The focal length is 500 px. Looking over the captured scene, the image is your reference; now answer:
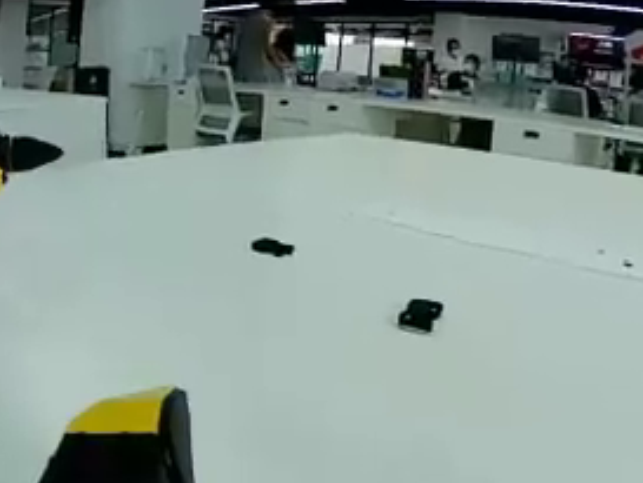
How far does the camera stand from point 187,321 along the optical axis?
0.275 m

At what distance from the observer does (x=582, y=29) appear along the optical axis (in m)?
4.155

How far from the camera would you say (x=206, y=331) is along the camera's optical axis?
26.7 centimetres

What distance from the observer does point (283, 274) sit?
0.346 m

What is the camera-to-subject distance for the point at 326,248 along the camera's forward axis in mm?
398

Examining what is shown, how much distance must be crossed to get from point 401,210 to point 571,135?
74.47 inches

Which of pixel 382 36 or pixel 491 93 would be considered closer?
pixel 491 93

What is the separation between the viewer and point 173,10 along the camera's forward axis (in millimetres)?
4524

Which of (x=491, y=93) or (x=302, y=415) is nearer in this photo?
(x=302, y=415)

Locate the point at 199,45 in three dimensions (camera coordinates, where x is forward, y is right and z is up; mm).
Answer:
(3822, -1087, 1555)

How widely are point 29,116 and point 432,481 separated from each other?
2164 millimetres

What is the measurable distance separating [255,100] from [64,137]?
1851 mm

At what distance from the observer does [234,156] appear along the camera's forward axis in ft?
2.571

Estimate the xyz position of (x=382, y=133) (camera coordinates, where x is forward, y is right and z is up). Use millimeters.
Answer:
(2905, 359, 648)

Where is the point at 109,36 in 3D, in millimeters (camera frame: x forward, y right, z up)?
(4386, -2255, 1915)

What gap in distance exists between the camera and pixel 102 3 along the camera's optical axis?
4420 millimetres

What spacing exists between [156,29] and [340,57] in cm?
197.0

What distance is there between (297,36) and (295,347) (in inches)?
205.90

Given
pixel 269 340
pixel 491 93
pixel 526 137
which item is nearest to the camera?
pixel 269 340

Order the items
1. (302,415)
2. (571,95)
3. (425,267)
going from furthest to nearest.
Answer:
(571,95) > (425,267) > (302,415)

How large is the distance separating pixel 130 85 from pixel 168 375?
15.902 ft

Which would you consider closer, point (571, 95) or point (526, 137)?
point (526, 137)

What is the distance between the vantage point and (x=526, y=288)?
319mm
